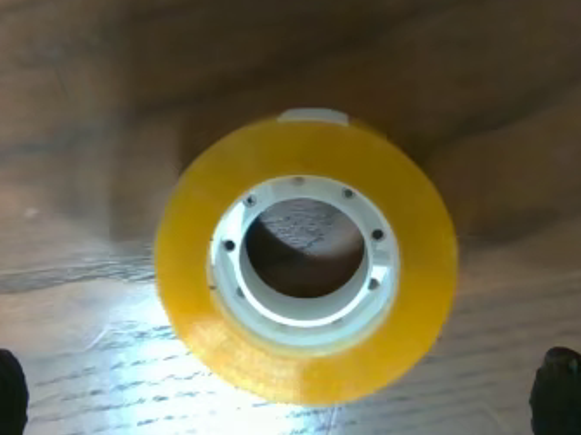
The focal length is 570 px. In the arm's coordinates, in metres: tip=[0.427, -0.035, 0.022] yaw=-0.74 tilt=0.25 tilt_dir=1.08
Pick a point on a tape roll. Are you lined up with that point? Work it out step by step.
Tape roll: pixel (313, 350)
Where the gripper would land: (274, 360)
Offset right in the image ≈ 0.007 m
Offset up in the image ≈ 0.003 m
Image right, in the arm's axes = (cos(yaw), sin(yaw)) = (cos(-0.74), sin(-0.74)) = (0.738, -0.674)
Image up, in the arm's axes = (-sin(yaw), cos(yaw)) = (0.674, 0.738)
Move = offset right × image right + offset up × image up = 0.007 × (0.738, -0.674) + 0.003 × (0.674, 0.738) = (0.007, -0.003) m
Target = tip + move = (0.427, -0.035) + (0.007, -0.003) = (0.434, -0.038) m
Distance to move = √(0.007² + (-0.003)²) = 0.008 m
Lined up (within 0.02 m)? 0.008 < 0.02, so yes
